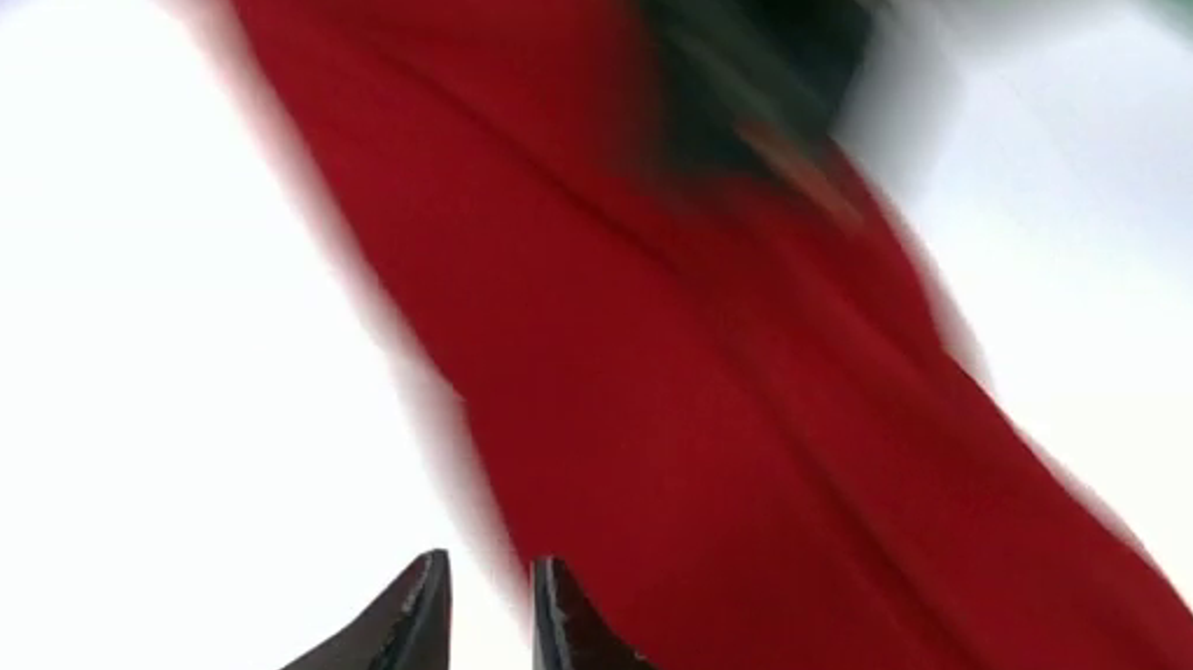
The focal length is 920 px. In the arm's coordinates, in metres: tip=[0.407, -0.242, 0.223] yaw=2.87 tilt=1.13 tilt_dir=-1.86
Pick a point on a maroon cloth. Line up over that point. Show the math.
Maroon cloth: pixel (722, 405)
Spot straight below the gripper: (483, 641)
Error right in the image ≈ 0.096 m
Error up in the image ≈ 0.097 m
Image right, in the arm's axes = (cos(yaw), sin(yaw)) = (cos(2.87), sin(2.87)) = (-0.963, 0.268)
Image up, in the arm's axes = (-sin(yaw), cos(yaw)) = (-0.268, -0.963)
Move = error right × image right + error up × image up = 0.096 × (-0.963, 0.268) + 0.097 × (-0.268, -0.963) = (-0.118, -0.068) m
Goal = tip + move = (0.407, -0.242) + (-0.118, -0.068) = (0.289, -0.310) m
Length of the move = √((-0.118)² + (-0.068)²) = 0.136 m
Lined up before the move (within 0.02 m)? 0.136 ≥ 0.02, so no
